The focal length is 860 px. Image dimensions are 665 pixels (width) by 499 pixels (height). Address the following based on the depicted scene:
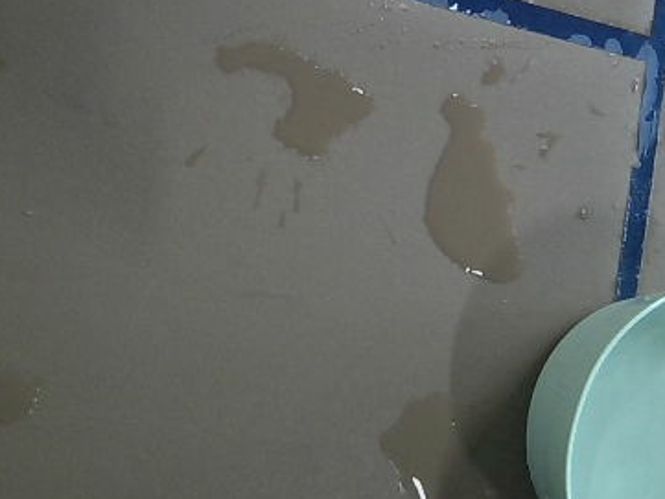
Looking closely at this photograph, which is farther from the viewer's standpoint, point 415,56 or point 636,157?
point 636,157

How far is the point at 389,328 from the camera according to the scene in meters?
0.297

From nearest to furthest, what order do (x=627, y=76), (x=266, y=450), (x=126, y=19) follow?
1. (x=126, y=19)
2. (x=266, y=450)
3. (x=627, y=76)

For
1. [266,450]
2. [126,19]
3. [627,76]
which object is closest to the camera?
[126,19]

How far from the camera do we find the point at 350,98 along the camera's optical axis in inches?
11.33

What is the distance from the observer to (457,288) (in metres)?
0.304

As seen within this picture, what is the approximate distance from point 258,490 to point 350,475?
3.2 cm

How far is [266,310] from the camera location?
0.283 m

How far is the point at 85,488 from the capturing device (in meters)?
0.269

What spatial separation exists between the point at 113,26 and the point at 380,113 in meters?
0.090

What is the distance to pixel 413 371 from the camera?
30.1 cm

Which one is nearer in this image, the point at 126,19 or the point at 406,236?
the point at 126,19

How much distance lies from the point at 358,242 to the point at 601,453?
123 mm

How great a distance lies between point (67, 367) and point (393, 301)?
107 mm

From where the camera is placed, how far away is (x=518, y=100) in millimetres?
308

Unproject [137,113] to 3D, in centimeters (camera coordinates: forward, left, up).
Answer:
(26.7, 6.0, 4.2)

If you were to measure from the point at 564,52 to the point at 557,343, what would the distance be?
109 millimetres

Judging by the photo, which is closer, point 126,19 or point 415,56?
point 126,19

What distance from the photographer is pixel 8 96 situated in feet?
0.837

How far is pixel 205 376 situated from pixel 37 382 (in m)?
0.049

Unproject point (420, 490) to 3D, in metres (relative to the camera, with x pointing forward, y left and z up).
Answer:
(0.304, -0.031, -0.085)

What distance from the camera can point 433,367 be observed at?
303mm

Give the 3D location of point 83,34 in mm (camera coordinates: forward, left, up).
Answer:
(260, 74, 65)
